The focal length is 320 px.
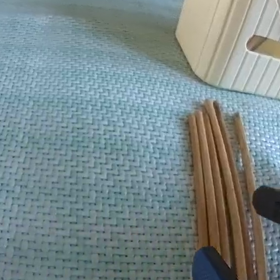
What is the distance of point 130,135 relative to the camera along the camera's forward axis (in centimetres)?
24.1

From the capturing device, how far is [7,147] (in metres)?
0.206

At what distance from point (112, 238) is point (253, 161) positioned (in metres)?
0.138

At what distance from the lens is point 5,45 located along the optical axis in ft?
0.988

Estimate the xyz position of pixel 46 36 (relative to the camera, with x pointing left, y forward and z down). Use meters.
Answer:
(0.097, 0.328, -0.114)

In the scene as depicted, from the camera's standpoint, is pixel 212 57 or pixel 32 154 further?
pixel 212 57

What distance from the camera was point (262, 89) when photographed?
12.91 inches

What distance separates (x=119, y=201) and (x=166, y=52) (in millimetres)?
215

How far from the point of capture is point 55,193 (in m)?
0.189

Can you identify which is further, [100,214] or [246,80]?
[246,80]

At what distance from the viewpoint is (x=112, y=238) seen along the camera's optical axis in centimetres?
17.6

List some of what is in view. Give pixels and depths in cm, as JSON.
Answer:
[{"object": "cream utensil holder", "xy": [258, 26], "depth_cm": 27.5}, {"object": "light blue woven mat", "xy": [1, 141], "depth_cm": 20.8}]

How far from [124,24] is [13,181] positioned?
0.881 feet

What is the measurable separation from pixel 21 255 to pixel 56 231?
0.082 feet

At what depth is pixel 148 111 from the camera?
26.8 centimetres

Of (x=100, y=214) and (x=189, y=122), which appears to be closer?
(x=100, y=214)

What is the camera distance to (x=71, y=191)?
0.192 metres

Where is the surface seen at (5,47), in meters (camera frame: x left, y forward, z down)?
(0.131, 0.297, -0.096)
